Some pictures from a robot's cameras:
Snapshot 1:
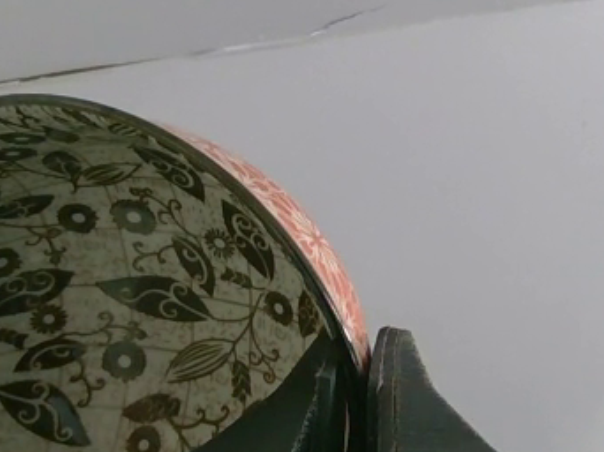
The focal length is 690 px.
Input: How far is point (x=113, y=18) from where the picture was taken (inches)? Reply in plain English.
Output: The camera sees point (x=113, y=18) at a depth of 22.5 inches.
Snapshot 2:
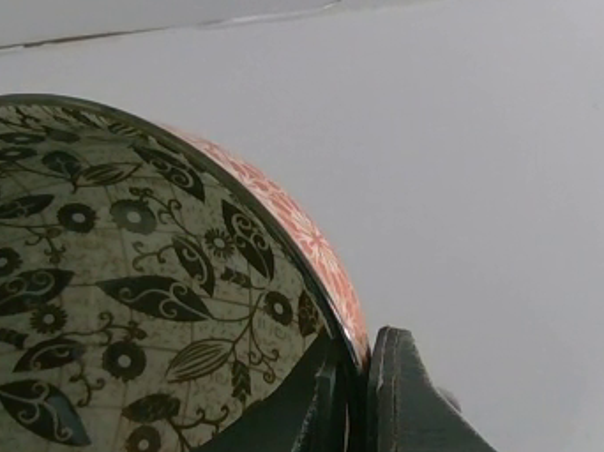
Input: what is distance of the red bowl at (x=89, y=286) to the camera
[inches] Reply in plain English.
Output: From the lens, the red bowl at (x=89, y=286) is about 7.1 inches away.
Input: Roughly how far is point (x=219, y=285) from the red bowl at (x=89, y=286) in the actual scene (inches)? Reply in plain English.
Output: The segment joining point (x=219, y=285) and the red bowl at (x=89, y=286) has a length of 1.3 inches.
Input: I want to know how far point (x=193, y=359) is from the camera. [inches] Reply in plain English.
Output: The range from the camera to point (x=193, y=359) is 7.0 inches.
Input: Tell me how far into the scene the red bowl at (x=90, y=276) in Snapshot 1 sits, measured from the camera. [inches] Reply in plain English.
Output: As far as I can tell, the red bowl at (x=90, y=276) in Snapshot 1 is 7.0 inches from the camera.
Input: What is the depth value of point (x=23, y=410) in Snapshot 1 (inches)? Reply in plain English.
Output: Point (x=23, y=410) in Snapshot 1 is at a depth of 7.1 inches.
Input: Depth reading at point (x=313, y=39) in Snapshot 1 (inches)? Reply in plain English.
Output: The z-distance from the camera to point (x=313, y=39) in Snapshot 1 is 25.8 inches.
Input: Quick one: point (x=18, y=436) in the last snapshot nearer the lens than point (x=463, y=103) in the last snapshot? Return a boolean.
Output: true
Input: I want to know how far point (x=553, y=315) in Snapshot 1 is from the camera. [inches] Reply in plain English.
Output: The distance between the lens and point (x=553, y=315) in Snapshot 1 is 24.0 inches.
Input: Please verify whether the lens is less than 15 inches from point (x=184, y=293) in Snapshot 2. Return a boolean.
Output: true
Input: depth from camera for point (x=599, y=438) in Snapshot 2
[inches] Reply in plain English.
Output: Point (x=599, y=438) in Snapshot 2 sits 23.2 inches from the camera.
